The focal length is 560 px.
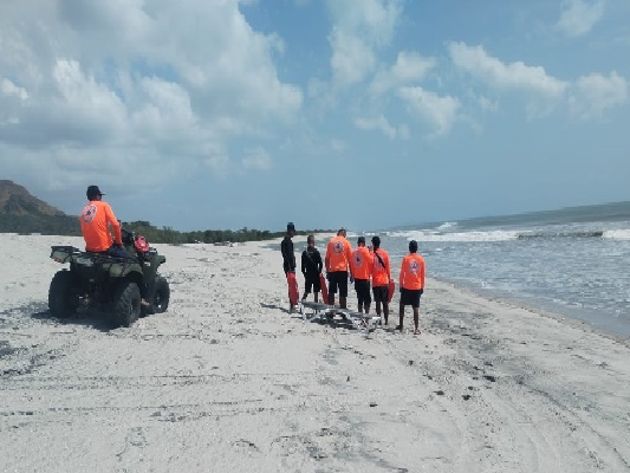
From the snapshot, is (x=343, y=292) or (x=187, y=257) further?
(x=187, y=257)

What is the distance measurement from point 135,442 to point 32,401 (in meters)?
1.49

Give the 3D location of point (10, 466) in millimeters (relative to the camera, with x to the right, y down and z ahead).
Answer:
(-2206, 1664, 4137)

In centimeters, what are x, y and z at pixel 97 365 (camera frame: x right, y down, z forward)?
(-253, 151, 663)

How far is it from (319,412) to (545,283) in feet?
44.8

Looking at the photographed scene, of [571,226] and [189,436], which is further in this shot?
[571,226]

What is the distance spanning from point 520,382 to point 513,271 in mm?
14622

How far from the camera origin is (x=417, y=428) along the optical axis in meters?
5.29

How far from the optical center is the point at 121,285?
28.3 feet

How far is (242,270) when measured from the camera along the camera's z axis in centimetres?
1957

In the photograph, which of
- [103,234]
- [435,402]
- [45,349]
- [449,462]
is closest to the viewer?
[449,462]

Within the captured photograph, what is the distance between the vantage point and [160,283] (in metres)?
9.92

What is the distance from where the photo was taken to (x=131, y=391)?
5789 millimetres

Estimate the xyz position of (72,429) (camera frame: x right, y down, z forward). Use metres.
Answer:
(-2.04, 1.63, 4.81)

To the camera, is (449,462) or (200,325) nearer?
(449,462)

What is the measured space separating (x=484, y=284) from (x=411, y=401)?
1280 cm

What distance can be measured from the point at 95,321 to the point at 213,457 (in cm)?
520

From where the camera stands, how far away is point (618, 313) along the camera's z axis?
39.0 feet

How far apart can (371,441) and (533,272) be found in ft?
55.1

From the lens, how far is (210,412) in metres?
5.36

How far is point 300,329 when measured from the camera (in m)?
9.56

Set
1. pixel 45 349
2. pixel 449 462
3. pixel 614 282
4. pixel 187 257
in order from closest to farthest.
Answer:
pixel 449 462 → pixel 45 349 → pixel 614 282 → pixel 187 257

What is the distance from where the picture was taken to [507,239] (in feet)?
137
